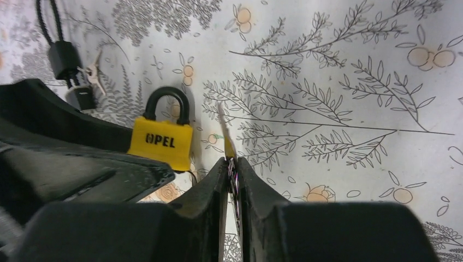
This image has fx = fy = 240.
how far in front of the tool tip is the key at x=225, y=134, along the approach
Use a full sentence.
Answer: The forward distance from the fingertips along the gripper's pointing direction to the key at x=225, y=134 is 1.5 in.
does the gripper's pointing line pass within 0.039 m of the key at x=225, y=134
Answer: Yes
